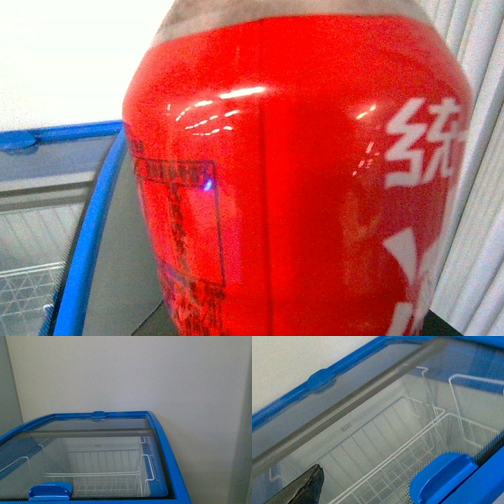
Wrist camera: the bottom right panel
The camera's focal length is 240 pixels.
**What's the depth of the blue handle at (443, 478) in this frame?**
252 millimeters

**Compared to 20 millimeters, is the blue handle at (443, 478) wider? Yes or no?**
Yes

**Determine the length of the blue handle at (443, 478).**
74 millimeters

